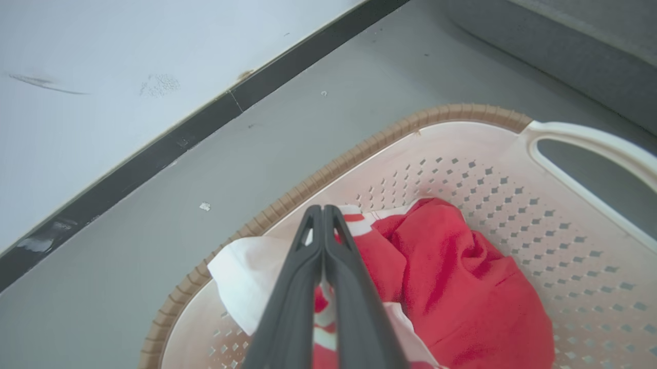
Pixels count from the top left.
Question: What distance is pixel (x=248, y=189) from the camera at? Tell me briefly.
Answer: Relative to the camera, pixel (x=248, y=189) sits at a depth of 34.5 cm.

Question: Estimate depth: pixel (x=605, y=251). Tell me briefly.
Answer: Measured from the camera, pixel (x=605, y=251) is 14.9 cm away.

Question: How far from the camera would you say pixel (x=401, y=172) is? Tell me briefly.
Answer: Pixel (x=401, y=172) appears at a camera distance of 20.5 cm.

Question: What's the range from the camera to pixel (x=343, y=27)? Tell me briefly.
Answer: The z-distance from the camera to pixel (x=343, y=27) is 42.4 cm.

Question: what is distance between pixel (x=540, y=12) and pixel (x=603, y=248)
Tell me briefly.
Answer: The estimated distance from pixel (x=603, y=248) to pixel (x=540, y=12) is 24.6 cm.

